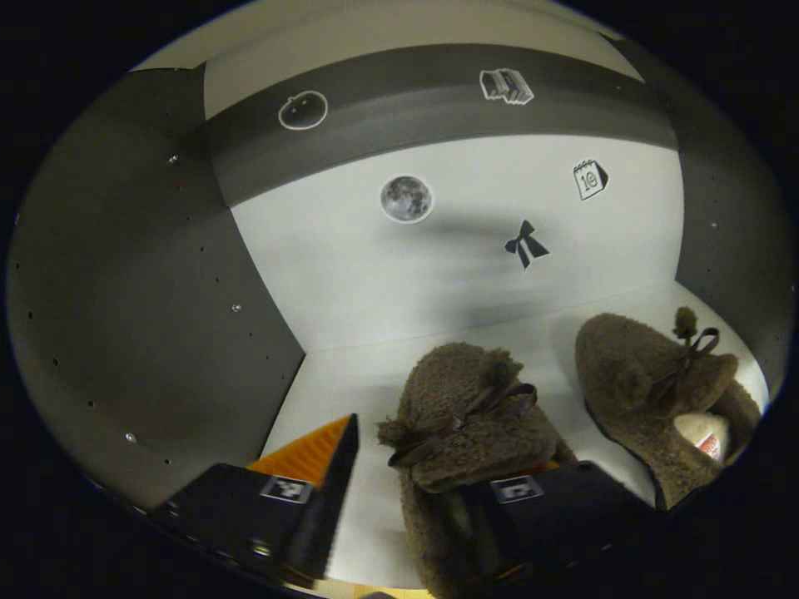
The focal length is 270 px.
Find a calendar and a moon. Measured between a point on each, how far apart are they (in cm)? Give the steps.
Calendar: at (589, 180), depth ≈ 19.3 cm
Moon: at (406, 199), depth ≈ 20.9 cm
Gap across the image ≈ 18.3 cm
Depth gap = 20.9 - 19.3 = 1.6 cm
Total distance = √(gap across the image² + depth gap²) = √(18.3² + 1.6²) = 18.4 cm
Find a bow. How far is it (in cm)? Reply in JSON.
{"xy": [525, 245], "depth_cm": 23.7}
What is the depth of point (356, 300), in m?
0.268
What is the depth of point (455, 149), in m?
0.184
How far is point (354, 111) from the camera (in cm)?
16.0
